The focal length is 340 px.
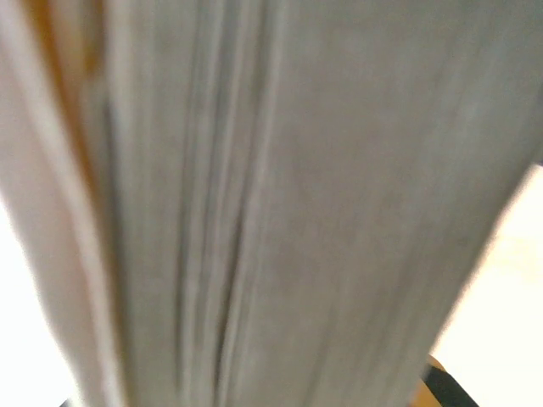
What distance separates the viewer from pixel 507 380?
0.27m

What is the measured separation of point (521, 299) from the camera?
25.6cm

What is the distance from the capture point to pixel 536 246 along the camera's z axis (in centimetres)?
24.2

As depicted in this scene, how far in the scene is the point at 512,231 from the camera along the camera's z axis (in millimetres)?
259

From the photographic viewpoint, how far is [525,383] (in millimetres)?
259

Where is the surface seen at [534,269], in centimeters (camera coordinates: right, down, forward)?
(19.5, 5.0, 24.5)

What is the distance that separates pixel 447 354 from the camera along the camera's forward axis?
33.4 centimetres

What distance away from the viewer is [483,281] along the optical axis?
0.29 meters

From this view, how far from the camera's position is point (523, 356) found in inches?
10.19

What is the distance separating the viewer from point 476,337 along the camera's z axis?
0.30m
